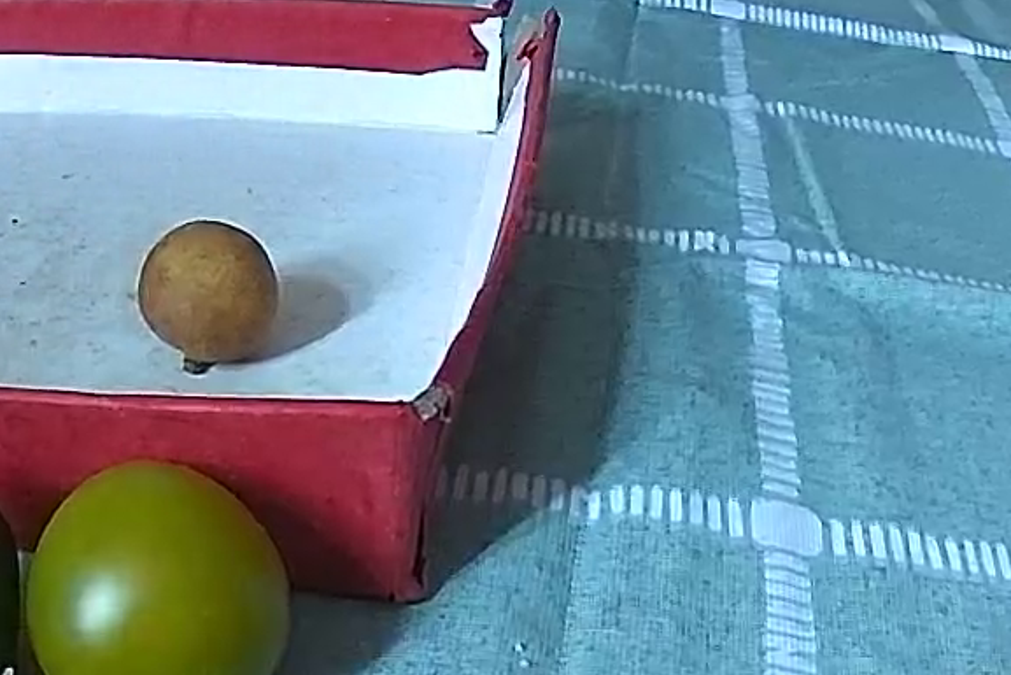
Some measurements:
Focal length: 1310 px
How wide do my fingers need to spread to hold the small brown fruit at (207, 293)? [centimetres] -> 2.5 centimetres
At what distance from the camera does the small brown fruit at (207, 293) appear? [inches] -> 9.2 inches
